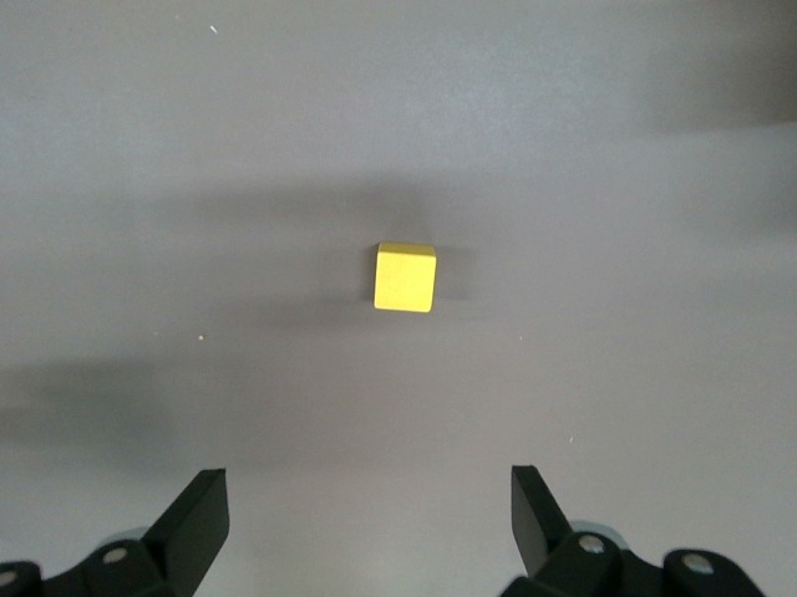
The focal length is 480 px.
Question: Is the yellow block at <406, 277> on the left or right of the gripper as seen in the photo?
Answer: With respect to the fingers, the yellow block at <406, 277> is located on the right.

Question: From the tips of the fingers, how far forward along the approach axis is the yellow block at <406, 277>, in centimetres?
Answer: In the pointing direction, the distance still to close between the jaws and the yellow block at <406, 277> is 25.7cm.

